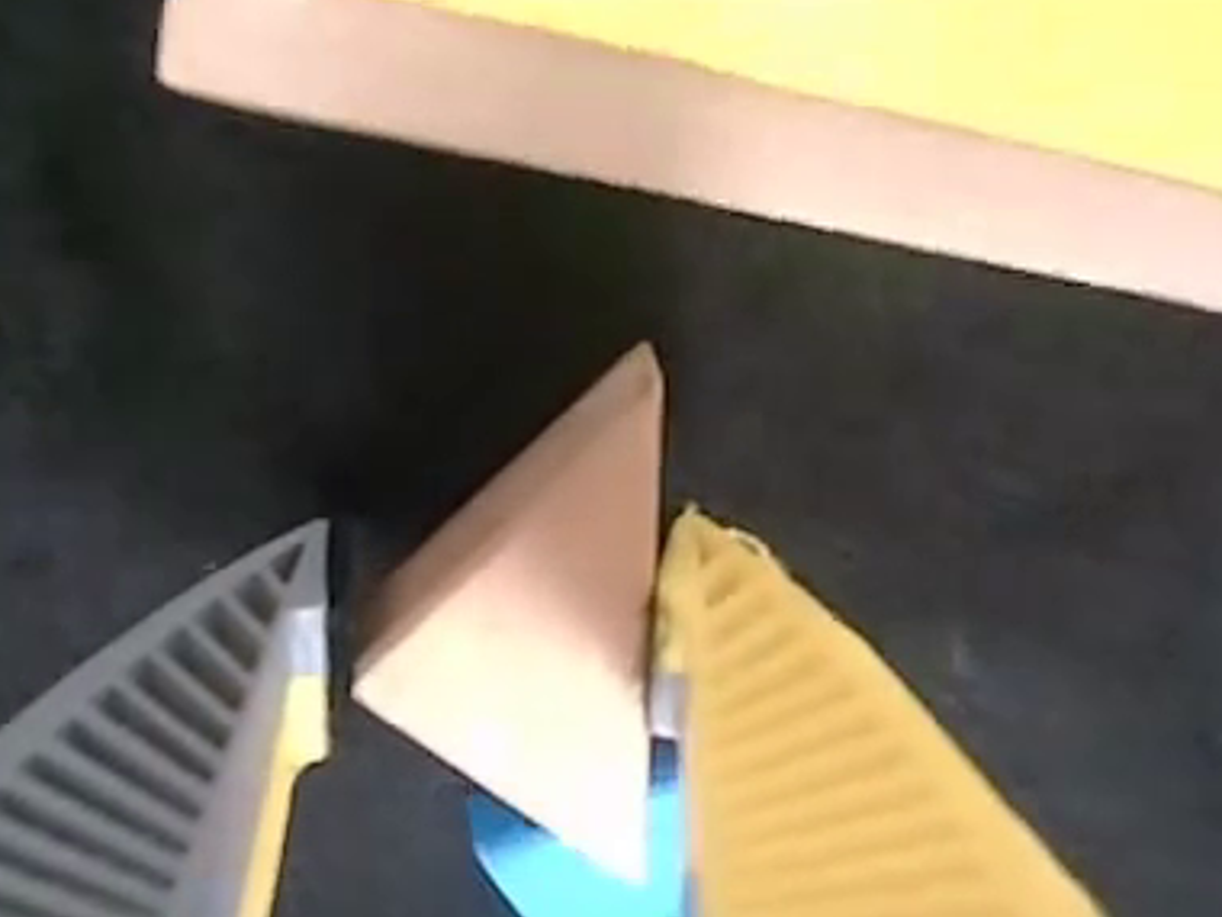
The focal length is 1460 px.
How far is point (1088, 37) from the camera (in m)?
0.11
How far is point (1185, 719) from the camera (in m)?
0.15
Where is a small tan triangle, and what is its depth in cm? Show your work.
Position in the image: (506, 654)
Edge pixels: (377, 604), (647, 614)
Span in pixels = √((647 - 377)² + (614 - 604)²) = 270 px
Physical span ≈ 2.2 cm
Distance = focal length · physical span / span in pixels = 1460 · 2.2 / 270 = 11.9 cm
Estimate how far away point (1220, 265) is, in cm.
11.8
